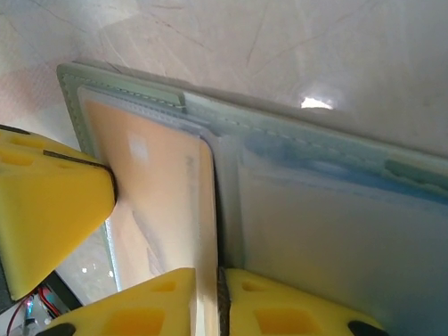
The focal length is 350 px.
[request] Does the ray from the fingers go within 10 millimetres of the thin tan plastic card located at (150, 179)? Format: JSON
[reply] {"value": false}
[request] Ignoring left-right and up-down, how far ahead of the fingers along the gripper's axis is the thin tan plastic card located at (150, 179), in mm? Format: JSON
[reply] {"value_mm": 16}
